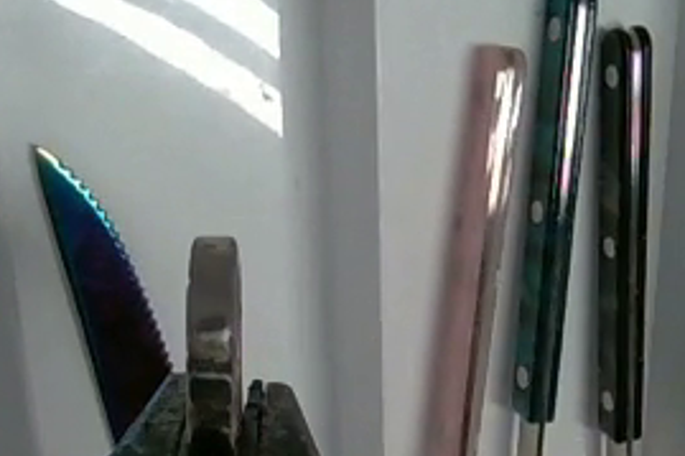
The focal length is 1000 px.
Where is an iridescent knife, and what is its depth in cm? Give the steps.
Pixel: (126, 350)
Endpoints: (73, 295), (136, 276)
Apparent size = √((136 - 73)² + (295 - 276)²) = 66 px
Real size ≈ 1.5 cm
Depth = focal length × real size / apparent size = 1000 × 1.5 / 66 = 22.7 cm
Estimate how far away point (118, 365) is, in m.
0.241
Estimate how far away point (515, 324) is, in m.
0.277
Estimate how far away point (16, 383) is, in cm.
23.6
